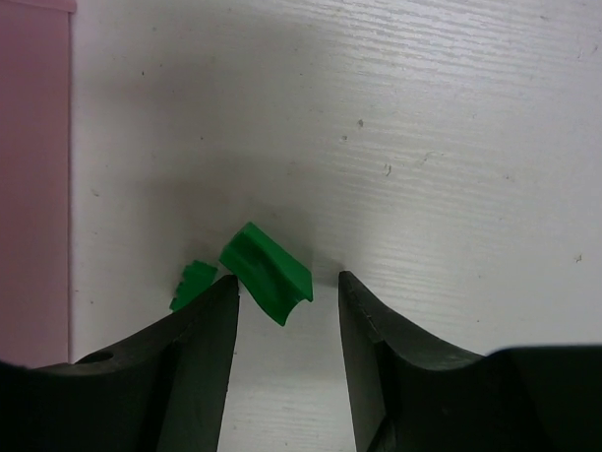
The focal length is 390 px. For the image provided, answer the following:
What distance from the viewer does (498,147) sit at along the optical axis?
13.2cm

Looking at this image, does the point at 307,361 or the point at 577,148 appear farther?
the point at 307,361

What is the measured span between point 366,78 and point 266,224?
0.060 m

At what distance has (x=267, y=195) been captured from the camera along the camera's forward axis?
0.451ft

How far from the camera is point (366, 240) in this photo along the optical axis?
14.5 centimetres

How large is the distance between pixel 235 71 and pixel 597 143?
12.4cm

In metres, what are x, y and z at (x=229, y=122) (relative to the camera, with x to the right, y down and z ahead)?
(-0.023, -0.034, 0.127)

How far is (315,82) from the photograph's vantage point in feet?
0.403

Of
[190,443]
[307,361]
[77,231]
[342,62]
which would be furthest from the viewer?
[307,361]

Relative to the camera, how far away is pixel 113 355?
0.245ft

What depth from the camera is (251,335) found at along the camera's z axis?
16.1 cm

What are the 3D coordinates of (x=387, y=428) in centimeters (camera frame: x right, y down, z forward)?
(1.6, 3.6, 6.9)

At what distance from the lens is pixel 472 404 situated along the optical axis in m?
0.042

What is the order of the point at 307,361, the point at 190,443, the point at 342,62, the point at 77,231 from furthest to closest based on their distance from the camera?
the point at 307,361 → the point at 77,231 → the point at 342,62 → the point at 190,443

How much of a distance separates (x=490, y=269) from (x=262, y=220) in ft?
0.297

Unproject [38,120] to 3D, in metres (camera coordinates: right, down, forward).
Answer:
(-0.083, -0.033, 0.122)

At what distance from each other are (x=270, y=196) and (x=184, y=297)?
0.051 meters

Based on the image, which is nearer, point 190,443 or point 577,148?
point 190,443

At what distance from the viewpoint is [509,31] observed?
11.8 centimetres

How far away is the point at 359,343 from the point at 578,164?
10.4 centimetres

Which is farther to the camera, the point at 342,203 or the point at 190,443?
the point at 342,203

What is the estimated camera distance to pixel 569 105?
0.126 metres

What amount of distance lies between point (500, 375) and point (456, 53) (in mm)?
112
